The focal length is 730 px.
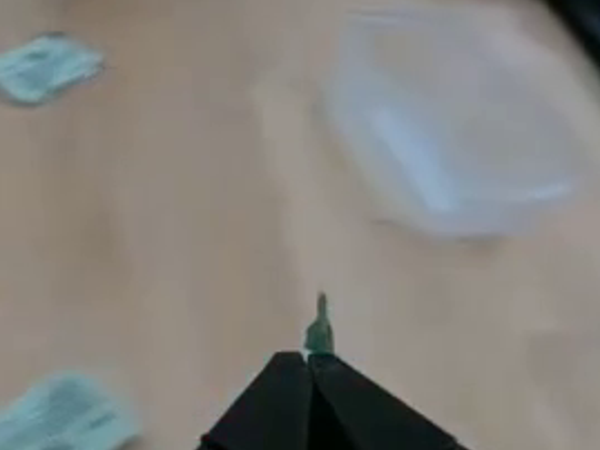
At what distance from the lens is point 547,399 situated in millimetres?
325

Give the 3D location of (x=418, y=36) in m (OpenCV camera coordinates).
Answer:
(0.082, -0.134, 0.531)

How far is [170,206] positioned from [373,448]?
26.3 centimetres

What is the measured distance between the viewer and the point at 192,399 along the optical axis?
26.1cm

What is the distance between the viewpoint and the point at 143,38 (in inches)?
16.22

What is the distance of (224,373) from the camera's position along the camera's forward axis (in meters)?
0.274

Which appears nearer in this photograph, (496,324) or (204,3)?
(496,324)

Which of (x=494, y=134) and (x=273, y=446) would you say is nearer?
(x=273, y=446)

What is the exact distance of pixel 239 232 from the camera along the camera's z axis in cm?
32.9

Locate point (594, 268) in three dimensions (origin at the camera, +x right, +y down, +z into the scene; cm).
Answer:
(15.9, 2.4, 40.8)

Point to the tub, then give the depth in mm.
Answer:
[451,130], 455 mm

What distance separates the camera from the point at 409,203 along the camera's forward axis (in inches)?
15.30

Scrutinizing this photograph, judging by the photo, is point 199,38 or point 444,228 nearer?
point 444,228

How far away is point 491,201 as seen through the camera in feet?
1.368

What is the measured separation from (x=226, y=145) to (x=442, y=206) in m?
0.121

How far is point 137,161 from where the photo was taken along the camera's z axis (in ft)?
1.111

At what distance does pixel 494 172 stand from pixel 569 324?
0.358 feet

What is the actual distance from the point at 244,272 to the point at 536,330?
14.6 centimetres
